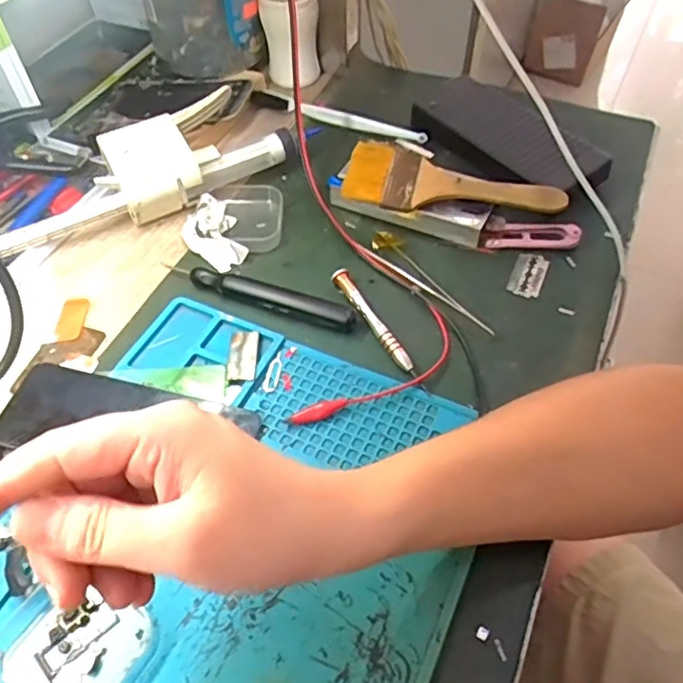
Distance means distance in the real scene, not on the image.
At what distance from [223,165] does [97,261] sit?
0.404 feet

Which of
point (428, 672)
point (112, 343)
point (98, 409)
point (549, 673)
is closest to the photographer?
point (428, 672)

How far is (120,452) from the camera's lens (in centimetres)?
22.1

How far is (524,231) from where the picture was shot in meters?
0.468

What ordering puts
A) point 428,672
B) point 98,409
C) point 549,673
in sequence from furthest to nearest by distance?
1. point 549,673
2. point 98,409
3. point 428,672

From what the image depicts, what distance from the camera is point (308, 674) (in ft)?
0.956

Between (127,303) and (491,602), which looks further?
(127,303)

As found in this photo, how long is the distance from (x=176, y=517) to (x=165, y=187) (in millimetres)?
313

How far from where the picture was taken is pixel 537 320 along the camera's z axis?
0.423m

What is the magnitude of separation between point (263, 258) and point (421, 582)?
261 millimetres

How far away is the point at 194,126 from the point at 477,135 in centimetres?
27.6

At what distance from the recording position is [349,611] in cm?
30.8

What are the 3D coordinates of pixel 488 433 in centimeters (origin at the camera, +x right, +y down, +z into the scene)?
(6.8, 4.3, 28.4)

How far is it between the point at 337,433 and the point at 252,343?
86 millimetres

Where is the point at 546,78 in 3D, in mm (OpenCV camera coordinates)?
(699, -897, 2083)

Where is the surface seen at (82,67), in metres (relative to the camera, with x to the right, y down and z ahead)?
(-0.269, -0.285, 0.634)

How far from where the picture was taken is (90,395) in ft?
1.253

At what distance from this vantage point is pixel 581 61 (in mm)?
2297

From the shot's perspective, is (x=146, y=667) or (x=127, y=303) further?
(x=127, y=303)

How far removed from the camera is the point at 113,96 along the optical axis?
588mm

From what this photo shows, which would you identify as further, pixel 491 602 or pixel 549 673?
pixel 549 673

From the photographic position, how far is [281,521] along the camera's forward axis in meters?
0.222

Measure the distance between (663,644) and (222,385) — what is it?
0.421 meters
